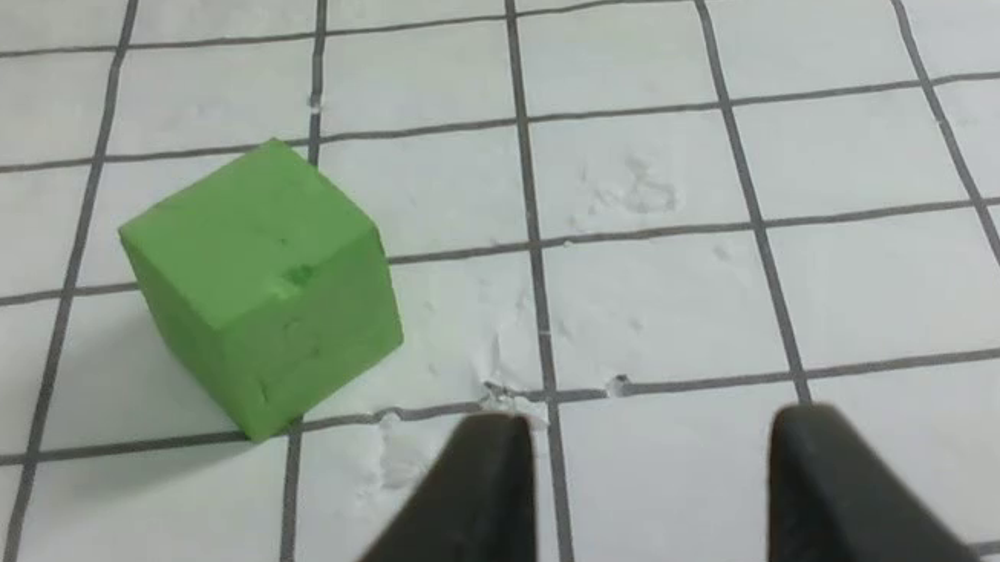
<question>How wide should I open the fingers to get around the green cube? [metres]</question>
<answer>Measured across, the green cube comes to 0.046 m.</answer>
